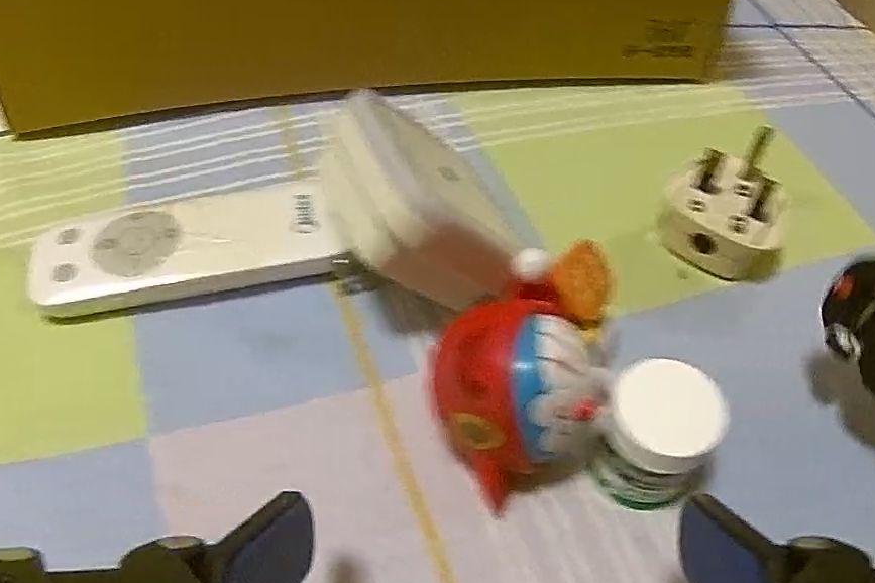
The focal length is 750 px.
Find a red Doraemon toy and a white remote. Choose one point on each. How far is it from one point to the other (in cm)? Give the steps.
Red Doraemon toy: at (519, 386), depth ≈ 18.0 cm
White remote: at (255, 236), depth ≈ 23.8 cm
Offset in the image plane ≈ 9.5 cm
Depth offset = 23.8 − 18.0 = 5.8 cm
Distance = √(offset in the image plane² + depth offset²) = √(9.5² + 5.8²) = 11.1 cm
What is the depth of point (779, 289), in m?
0.269
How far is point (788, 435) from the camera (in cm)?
22.8
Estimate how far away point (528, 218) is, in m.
0.279
